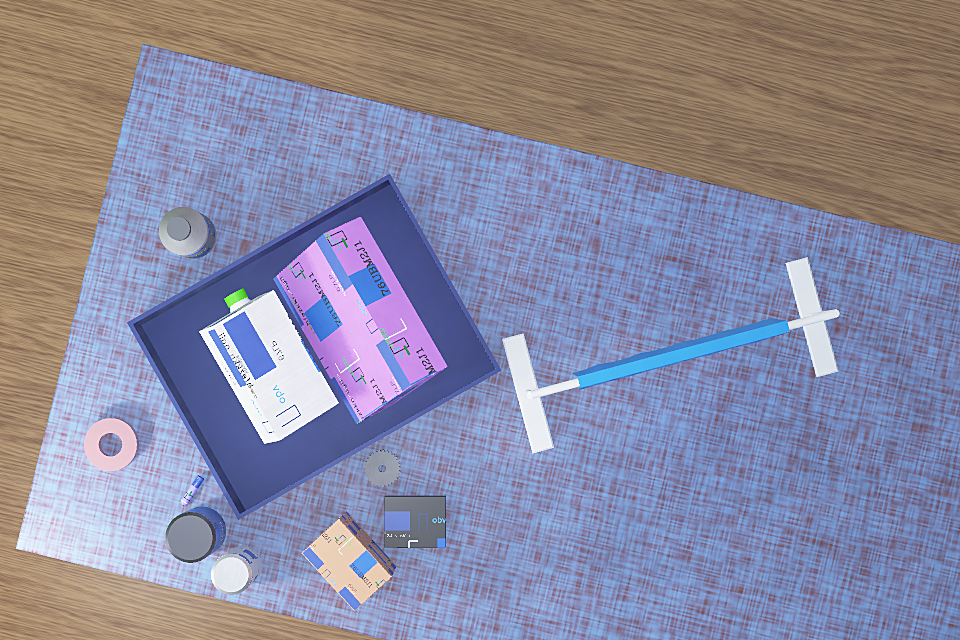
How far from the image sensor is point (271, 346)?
2824mm

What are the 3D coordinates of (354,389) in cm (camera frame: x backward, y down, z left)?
(-286.7, 9.1, 16.5)

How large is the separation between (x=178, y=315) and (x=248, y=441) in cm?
19.6

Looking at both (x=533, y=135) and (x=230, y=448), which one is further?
(x=533, y=135)

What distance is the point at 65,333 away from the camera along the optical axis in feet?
12.771

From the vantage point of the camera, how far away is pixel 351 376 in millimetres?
2860

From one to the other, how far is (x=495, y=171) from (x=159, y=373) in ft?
1.732

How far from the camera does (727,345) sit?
2750 mm

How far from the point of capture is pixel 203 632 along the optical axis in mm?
3880

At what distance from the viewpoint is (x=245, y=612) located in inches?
152.80

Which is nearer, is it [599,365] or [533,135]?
[599,365]

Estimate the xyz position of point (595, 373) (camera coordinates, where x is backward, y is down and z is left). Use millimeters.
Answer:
(-2750, 68, -146)

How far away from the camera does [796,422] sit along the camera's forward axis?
2953 millimetres

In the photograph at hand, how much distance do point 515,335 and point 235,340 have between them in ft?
1.277

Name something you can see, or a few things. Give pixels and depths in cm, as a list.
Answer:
- can (236,570): 281.6 cm

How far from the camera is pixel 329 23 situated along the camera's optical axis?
3904 mm

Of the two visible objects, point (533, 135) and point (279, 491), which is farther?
point (533, 135)

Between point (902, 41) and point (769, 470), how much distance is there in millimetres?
1237
